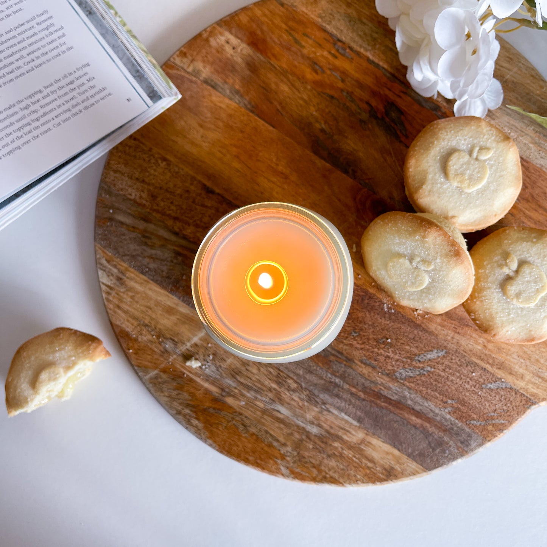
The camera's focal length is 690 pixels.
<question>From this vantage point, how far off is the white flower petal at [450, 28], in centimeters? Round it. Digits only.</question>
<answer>34</answer>
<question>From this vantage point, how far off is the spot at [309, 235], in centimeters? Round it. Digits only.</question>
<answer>37</answer>
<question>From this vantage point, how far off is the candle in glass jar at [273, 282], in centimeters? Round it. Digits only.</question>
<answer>38</answer>
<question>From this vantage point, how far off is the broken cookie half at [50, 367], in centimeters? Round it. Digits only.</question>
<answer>38</answer>
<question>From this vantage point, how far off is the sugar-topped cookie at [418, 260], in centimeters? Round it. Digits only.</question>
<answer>36</answer>
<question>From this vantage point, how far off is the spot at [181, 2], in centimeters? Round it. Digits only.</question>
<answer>40</answer>
